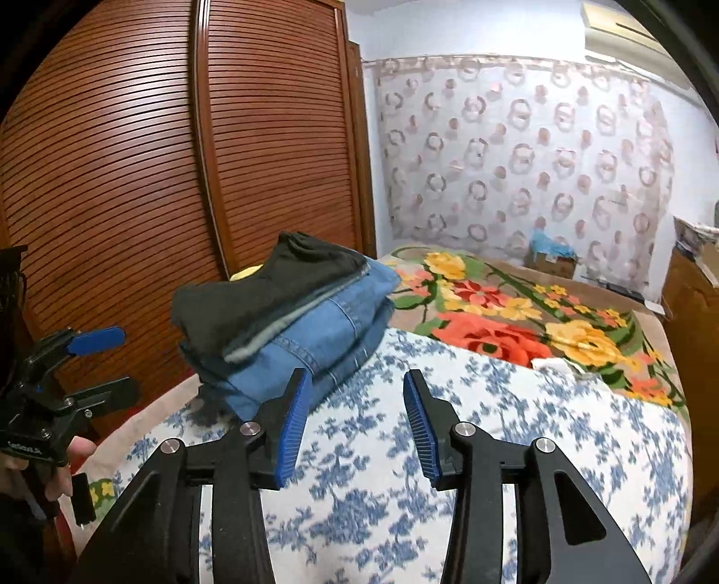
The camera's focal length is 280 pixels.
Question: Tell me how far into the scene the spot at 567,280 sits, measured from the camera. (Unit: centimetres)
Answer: 106.3 cm

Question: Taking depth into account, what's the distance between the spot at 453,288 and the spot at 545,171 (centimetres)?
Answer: 118.0 cm

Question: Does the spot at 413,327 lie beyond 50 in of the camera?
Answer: no

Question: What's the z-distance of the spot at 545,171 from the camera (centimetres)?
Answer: 134.3 cm

